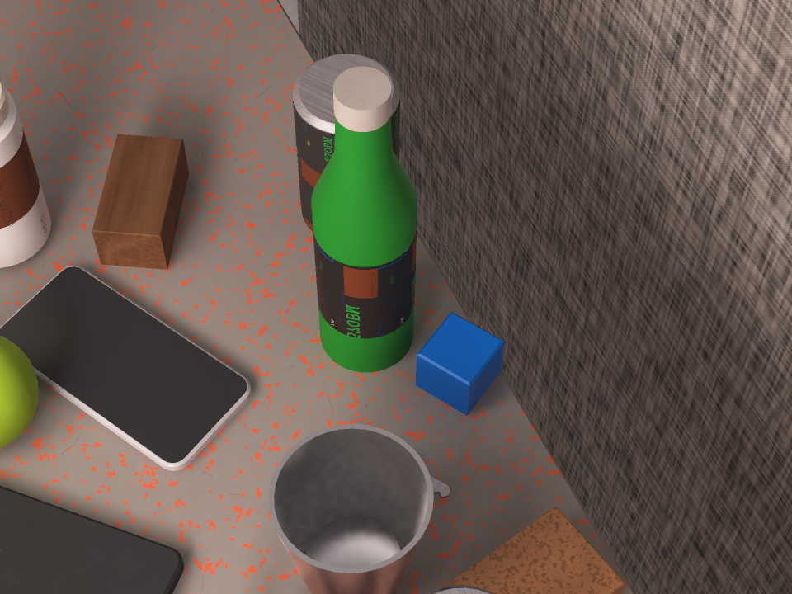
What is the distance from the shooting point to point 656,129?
1182mm

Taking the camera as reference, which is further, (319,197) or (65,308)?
(65,308)

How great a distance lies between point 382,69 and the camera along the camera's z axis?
90.1 cm

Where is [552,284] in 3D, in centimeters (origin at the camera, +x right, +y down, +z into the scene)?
(16.4, -1.3, 153.0)

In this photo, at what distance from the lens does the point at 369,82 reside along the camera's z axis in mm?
748

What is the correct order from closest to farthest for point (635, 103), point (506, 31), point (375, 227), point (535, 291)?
point (375, 227), point (635, 103), point (506, 31), point (535, 291)

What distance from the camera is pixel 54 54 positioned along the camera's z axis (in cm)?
107.2

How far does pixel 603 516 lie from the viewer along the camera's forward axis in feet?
5.400

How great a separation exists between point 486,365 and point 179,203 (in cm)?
24.9

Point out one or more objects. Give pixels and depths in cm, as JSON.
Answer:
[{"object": "bottle", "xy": [365, 232], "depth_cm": 80.2}, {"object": "cube", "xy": [459, 363], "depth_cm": 87.9}]

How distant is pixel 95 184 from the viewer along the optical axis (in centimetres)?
100.4

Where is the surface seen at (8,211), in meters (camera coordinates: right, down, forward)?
(-0.244, -0.054, 0.917)

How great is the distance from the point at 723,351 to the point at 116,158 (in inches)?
21.19

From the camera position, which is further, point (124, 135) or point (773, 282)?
point (773, 282)

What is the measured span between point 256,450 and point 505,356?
907 millimetres

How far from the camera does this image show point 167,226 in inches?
37.39

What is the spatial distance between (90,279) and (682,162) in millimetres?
486

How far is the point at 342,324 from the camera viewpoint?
34.65 inches
